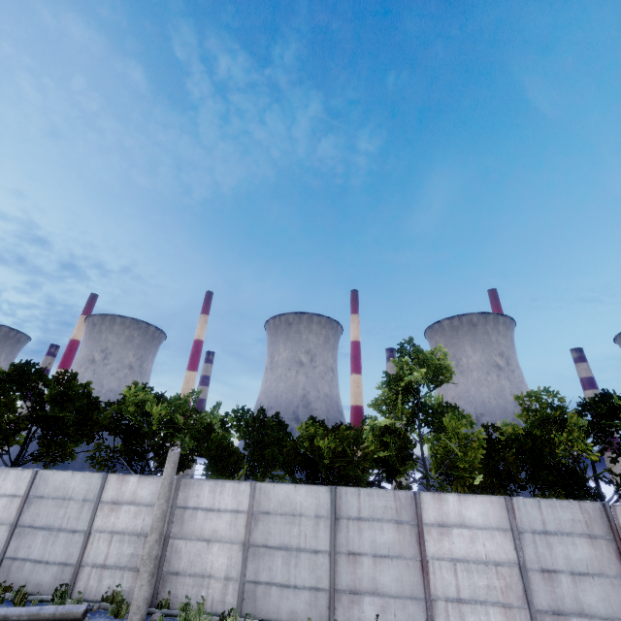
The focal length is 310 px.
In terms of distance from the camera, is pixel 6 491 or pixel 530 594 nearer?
pixel 530 594

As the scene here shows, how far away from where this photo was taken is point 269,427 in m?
16.5

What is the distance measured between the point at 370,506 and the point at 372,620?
2.91 meters

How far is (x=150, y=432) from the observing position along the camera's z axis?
16656 mm

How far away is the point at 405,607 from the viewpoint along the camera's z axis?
9.37 meters

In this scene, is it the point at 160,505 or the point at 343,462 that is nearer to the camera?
the point at 160,505

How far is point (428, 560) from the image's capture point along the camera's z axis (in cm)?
984

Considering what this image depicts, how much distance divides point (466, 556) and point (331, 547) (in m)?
4.24

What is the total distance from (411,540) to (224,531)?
631 cm

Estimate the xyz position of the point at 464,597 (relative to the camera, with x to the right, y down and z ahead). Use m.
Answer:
(4.62, 8.61, 9.33)

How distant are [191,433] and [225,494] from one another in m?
6.85

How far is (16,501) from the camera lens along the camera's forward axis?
1191 centimetres

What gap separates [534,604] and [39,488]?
1741 centimetres

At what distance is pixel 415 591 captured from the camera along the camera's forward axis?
9.52 meters

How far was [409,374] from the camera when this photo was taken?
14938mm

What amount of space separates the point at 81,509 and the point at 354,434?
11.2 m

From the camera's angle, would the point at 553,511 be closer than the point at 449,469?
Yes

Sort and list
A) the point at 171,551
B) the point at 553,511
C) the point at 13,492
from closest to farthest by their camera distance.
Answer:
the point at 553,511, the point at 171,551, the point at 13,492

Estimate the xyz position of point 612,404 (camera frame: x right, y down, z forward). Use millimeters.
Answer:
(15537, 4813, 15961)

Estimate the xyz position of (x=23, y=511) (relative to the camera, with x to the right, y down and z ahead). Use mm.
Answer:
(-10850, 7619, 11750)

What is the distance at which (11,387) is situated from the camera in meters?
18.1

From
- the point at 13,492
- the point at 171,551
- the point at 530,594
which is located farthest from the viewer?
the point at 13,492

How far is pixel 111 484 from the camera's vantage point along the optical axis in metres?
11.9
